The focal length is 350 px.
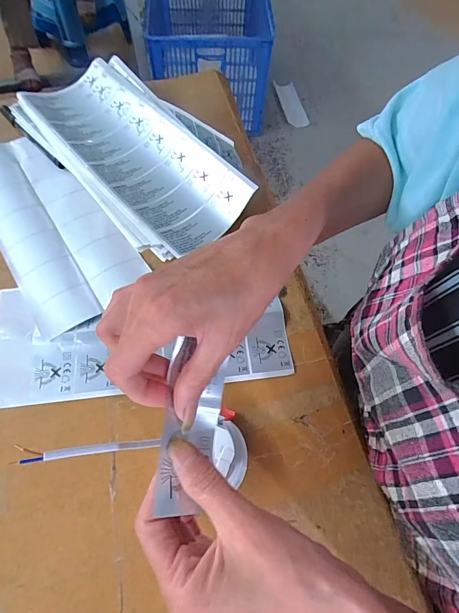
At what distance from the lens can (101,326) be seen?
0.721ft

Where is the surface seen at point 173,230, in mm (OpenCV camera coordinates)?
(-61, -83, 382)

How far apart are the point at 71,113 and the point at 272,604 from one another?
1.779ft

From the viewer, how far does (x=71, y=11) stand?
5.627 ft

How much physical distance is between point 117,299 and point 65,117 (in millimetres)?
351

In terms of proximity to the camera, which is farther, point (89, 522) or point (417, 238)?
point (89, 522)

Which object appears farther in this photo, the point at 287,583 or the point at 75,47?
the point at 75,47

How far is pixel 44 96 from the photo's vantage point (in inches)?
18.45

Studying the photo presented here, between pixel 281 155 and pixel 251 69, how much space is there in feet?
1.229

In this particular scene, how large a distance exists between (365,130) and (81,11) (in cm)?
205.5

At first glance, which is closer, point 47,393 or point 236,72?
point 47,393

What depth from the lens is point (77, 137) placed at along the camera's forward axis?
434 mm

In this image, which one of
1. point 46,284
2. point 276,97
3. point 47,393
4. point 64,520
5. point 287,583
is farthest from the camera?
point 276,97

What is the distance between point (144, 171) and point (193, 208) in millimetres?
83

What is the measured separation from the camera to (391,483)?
22.1 cm

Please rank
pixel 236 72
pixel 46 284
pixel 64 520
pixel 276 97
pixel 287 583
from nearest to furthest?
pixel 287 583, pixel 64 520, pixel 46 284, pixel 236 72, pixel 276 97

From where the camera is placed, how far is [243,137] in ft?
1.596

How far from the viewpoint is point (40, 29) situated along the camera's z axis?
183.3 cm

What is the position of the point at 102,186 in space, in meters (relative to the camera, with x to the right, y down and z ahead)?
(-0.144, -0.137, 0.395)

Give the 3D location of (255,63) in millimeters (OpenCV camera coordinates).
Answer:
(103, -972, 1388)

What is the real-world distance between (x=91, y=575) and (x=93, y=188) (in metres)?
0.369

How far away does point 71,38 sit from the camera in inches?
72.25

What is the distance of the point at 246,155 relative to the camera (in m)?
0.474
